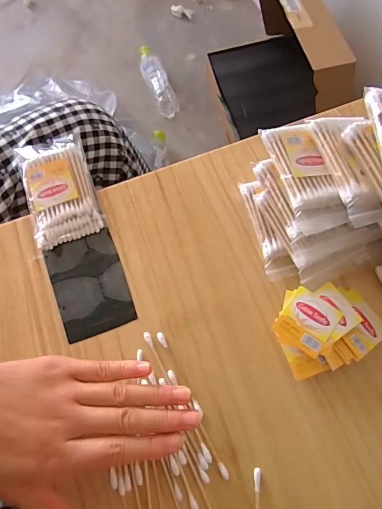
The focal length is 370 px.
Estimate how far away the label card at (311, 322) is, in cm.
29.2
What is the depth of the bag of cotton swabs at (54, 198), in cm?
34.7
